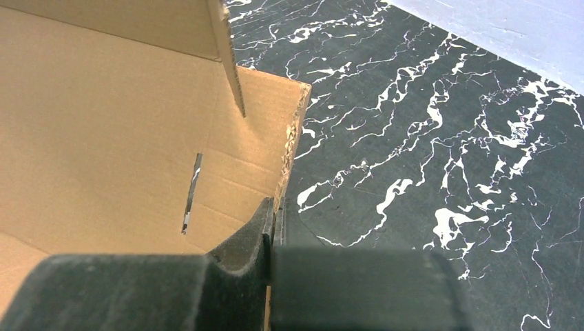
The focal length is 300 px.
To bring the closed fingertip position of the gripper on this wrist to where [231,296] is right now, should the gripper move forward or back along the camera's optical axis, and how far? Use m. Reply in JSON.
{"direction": "back", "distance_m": 0.103}

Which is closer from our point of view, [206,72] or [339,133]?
[206,72]

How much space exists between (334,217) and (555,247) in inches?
7.69

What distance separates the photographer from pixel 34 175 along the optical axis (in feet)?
0.703

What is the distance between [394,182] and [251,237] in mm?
230

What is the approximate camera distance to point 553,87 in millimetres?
384

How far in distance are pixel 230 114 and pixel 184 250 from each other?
3.80 inches

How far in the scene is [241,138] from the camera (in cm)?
17.4

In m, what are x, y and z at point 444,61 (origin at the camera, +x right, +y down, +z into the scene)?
(0.208, -0.146, 0.406)

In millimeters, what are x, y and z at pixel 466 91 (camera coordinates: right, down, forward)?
(219, -97, 373)

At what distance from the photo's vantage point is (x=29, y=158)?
0.211 m

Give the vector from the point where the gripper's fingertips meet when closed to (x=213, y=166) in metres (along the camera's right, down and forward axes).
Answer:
(-0.040, -0.019, 0.033)

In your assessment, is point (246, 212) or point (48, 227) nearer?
point (246, 212)

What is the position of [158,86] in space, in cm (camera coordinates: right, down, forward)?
(-8.0, -4.9, 17.9)

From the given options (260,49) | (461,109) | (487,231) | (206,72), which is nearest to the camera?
(206,72)

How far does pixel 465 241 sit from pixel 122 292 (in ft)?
0.949

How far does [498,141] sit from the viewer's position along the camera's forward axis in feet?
1.076

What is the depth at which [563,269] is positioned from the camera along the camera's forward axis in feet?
0.816

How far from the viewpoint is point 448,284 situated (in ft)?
0.104

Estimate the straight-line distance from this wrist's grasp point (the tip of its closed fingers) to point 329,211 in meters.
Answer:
0.131

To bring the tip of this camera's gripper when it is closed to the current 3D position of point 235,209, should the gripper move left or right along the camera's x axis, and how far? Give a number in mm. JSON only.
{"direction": "left", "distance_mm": 28}

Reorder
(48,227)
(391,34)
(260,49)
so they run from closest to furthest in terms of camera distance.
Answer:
(48,227) → (260,49) → (391,34)

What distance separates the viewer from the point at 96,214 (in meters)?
0.210

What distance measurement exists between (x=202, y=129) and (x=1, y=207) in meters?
0.185

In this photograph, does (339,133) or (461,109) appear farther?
(461,109)

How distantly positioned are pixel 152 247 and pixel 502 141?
1.184 ft

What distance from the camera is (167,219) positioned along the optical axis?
19.7cm
